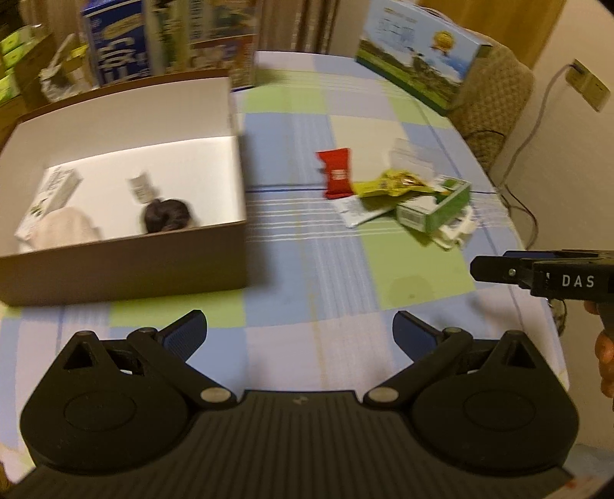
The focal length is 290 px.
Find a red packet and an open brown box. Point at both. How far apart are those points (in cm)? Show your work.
Red packet: at (337, 175), depth ~ 36.1 cm
Open brown box: at (127, 265), depth ~ 20.1 cm
Gap across the image ~ 21.5 cm
Depth gap = 36.1 - 20.1 = 16.0 cm
Straight-line distance = sqrt(gap across the image**2 + depth gap**2) = sqrt(21.5**2 + 16.0**2) = 26.8 cm
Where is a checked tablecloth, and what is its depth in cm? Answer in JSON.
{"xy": [292, 269], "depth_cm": 31.0}
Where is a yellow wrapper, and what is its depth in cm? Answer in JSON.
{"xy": [395, 183], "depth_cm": 35.3}
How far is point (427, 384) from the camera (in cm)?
6.3
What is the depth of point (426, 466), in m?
0.036
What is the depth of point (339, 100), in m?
0.501
